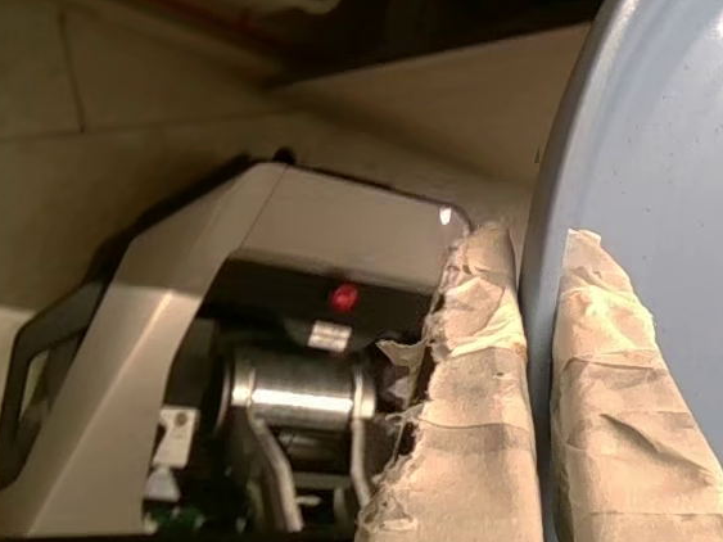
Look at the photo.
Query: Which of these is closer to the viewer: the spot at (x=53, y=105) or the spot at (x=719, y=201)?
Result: The spot at (x=719, y=201)
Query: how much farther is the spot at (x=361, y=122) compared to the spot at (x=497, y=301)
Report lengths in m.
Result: 0.914 m
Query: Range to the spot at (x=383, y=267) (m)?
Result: 0.887 m
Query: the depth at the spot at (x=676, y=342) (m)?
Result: 0.148 m
